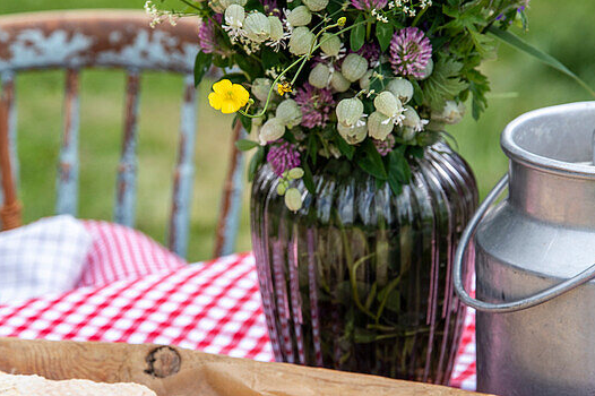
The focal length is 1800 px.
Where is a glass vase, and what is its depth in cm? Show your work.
Pixel: (367, 268)
Edge pixels: (269, 333), (475, 196)
Span in the image = √((475 − 269)² + (333 − 196)²) = 247 px
Real span ≈ 18.9 cm
Distance from the camera = focal length × real span / span in the image = 1800 × 18.9 / 247 = 137.7 cm
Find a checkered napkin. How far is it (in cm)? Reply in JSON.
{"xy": [9, 269], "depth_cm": 199.4}
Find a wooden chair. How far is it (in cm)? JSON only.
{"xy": [72, 58], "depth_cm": 215.3}
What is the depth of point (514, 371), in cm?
133.8
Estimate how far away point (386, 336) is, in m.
1.386
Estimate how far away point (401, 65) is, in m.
1.292
